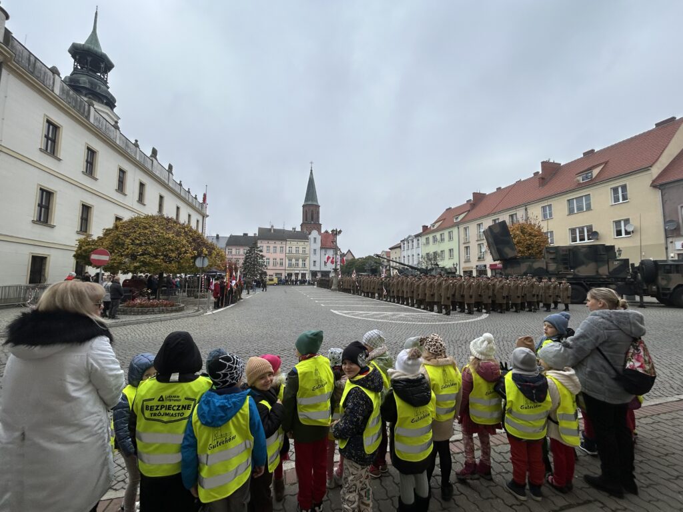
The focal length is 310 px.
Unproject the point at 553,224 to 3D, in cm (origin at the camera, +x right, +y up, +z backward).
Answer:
(2268, 338, -3344)

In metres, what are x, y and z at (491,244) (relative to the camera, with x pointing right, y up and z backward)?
(9.51, 0.74, -19.89)

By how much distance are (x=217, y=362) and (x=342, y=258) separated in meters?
36.0

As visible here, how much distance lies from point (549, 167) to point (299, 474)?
45.0 meters

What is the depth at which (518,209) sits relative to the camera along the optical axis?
3853 centimetres

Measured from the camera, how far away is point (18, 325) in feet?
5.28

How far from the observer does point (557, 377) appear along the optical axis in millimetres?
2717

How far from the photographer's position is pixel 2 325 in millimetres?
9719

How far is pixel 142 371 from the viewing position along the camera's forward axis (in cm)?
241

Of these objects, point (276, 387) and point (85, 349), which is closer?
point (85, 349)

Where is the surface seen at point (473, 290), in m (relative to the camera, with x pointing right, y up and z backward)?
(6.08, -1.59, -14.45)

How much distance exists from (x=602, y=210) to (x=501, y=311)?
21.8m

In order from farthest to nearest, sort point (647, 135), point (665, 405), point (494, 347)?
point (647, 135) → point (665, 405) → point (494, 347)

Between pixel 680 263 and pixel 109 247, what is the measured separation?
2893cm

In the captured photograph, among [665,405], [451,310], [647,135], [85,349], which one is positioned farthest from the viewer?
[647,135]

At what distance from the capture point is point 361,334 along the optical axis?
915cm

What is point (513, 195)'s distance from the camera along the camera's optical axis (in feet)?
136

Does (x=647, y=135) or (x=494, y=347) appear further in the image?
(x=647, y=135)

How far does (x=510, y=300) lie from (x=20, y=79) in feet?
89.3

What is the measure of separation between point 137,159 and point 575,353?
33790mm

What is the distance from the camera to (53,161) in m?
18.6

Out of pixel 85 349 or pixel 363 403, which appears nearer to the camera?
pixel 85 349

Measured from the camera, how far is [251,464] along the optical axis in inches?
80.2
